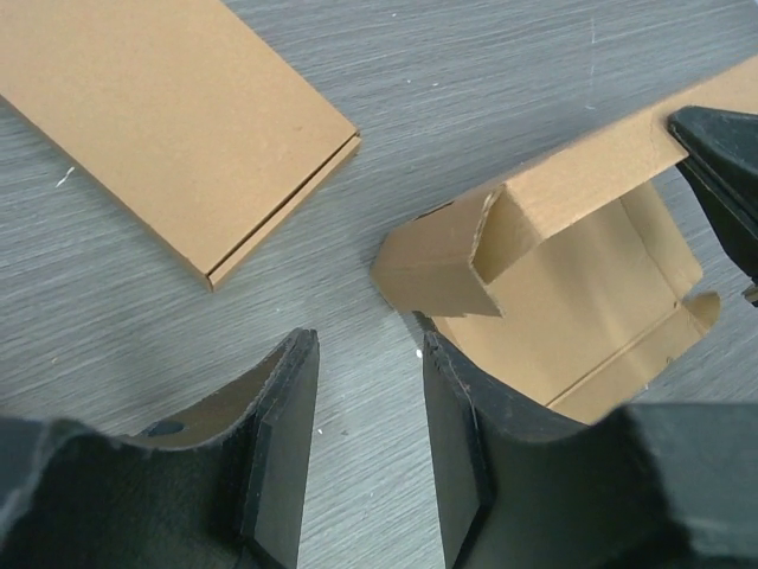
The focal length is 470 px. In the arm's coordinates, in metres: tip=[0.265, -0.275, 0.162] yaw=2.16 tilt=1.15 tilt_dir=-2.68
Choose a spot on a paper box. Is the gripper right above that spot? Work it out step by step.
Paper box: pixel (161, 95)
Spot straight below the gripper: (306, 376)
Offset right in the picture ~ -0.093 m
Offset up in the picture ~ 0.154 m
Picture right, in the arm's axes = (cos(yaw), sin(yaw)) = (cos(2.16), sin(2.16)) = (-0.556, 0.831)
Picture up, in the arm's axes = (-sin(yaw), cos(yaw)) = (-0.831, -0.556)
Move = offset right * picture right + offset up * picture up = -0.093 * (-0.556, 0.831) + 0.154 * (-0.831, -0.556) = (-0.076, -0.163) m
Goal = tip + move = (0.265, -0.275) + (-0.076, -0.163) = (0.189, -0.438) m
Distance to move = sqrt((-0.076)**2 + (-0.163)**2) = 0.180 m
Lined up (within 0.02 m)? 0.180 >= 0.02, so no
